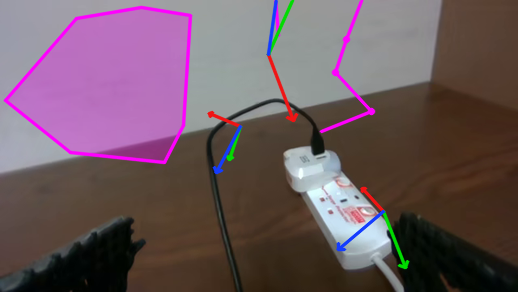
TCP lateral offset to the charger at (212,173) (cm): left by 7.7
